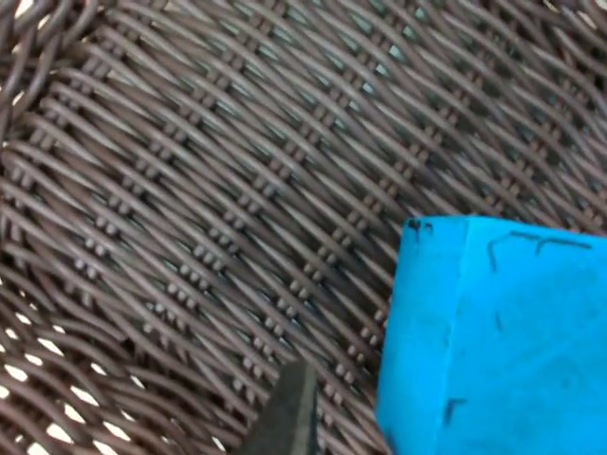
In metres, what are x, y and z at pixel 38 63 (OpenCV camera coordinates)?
(-0.064, -0.044, 0.142)

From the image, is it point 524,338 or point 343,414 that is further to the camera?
point 343,414

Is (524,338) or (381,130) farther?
(381,130)

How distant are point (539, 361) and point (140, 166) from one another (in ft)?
0.335

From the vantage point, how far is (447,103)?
151mm

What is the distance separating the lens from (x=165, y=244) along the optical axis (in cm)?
14.7

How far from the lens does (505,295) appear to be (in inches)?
3.85

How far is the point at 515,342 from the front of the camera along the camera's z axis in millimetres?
98

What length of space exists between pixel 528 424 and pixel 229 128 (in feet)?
0.320

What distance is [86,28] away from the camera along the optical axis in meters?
0.147

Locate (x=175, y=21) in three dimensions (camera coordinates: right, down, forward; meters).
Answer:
(-0.032, -0.057, 0.148)

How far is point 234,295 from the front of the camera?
0.150 metres

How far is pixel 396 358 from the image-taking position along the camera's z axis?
0.134m

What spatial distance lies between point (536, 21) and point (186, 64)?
91mm

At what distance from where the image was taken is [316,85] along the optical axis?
0.495 ft

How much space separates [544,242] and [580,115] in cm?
7.1

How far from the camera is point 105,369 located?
0.468ft

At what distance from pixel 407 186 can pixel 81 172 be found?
0.083m

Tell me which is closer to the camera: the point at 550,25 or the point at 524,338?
the point at 524,338

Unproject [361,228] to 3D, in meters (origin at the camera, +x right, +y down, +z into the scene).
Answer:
(0.016, -0.004, 0.151)

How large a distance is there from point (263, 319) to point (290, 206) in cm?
3.1
